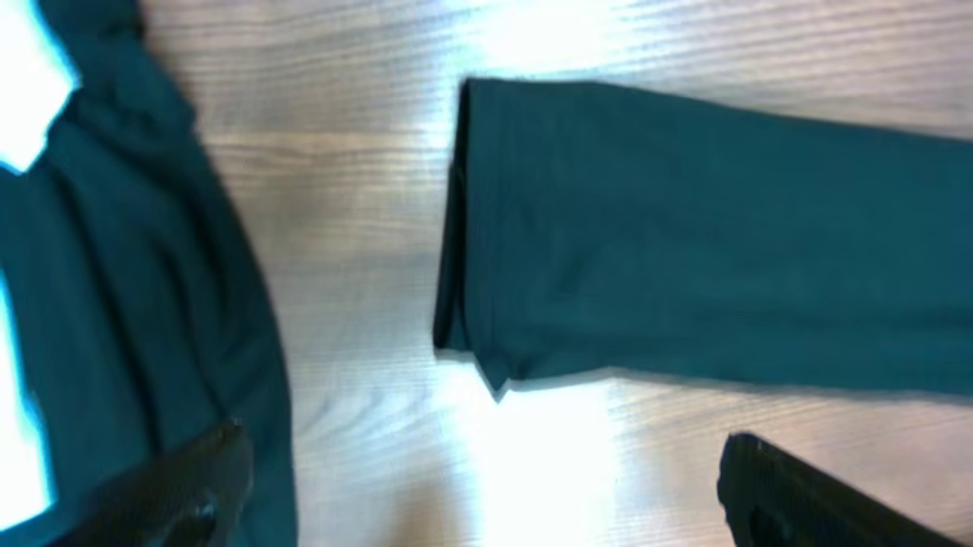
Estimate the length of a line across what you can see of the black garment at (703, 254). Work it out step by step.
Real size: about 17.1 cm
Opposite edges: (702, 377), (706, 103)
Size in pixels = sqrt((706 - 702)^2 + (377 - 103)^2) = 274 px
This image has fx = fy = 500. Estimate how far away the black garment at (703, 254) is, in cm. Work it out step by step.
Depth = focal length * real size / size in pixels = 500 * 17.1 / 274 = 31.2 cm
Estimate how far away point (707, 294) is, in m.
0.302
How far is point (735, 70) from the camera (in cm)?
27.1
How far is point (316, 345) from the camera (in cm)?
29.5
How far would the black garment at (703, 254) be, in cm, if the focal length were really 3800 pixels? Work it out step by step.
Depth = focal length * real size / size in pixels = 3800 * 17.1 / 274 = 237.2 cm
